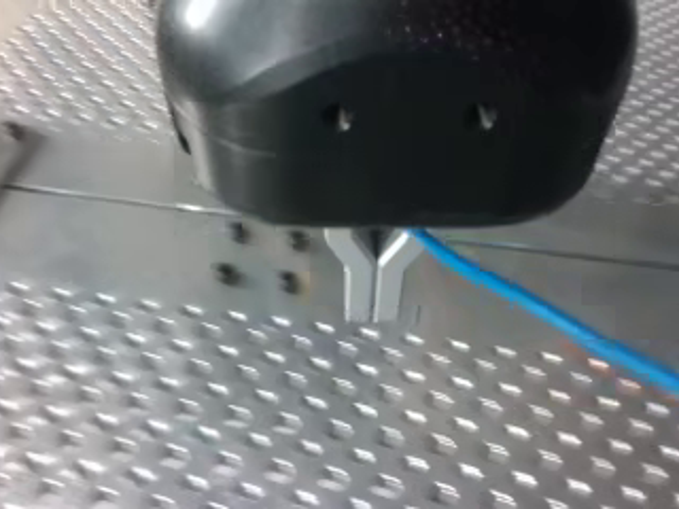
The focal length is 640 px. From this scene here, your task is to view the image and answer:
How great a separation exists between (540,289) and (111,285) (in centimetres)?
20.5

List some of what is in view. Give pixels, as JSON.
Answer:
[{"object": "blue cable", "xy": [599, 346]}]

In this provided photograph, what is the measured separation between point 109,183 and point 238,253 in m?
0.09

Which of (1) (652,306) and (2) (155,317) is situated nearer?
(2) (155,317)

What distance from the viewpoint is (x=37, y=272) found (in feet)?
0.99

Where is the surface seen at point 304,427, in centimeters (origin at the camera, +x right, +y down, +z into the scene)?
(-1.4, 6.8, 25.3)

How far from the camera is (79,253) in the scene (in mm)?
312

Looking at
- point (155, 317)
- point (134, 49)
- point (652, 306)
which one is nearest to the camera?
point (155, 317)

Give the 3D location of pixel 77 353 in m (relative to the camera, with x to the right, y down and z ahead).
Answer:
(-0.111, 0.042, 0.271)

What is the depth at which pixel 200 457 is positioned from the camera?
240 mm

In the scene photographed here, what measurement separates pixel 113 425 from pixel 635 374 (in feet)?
0.72

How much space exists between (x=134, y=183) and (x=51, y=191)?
43 millimetres

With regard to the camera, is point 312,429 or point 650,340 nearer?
point 312,429

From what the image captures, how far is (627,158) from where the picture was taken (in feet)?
1.32

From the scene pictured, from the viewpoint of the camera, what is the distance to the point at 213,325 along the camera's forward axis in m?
0.29

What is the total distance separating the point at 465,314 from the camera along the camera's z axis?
0.30 meters

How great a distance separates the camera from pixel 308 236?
0.33 meters

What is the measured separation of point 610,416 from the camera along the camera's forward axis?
0.27m
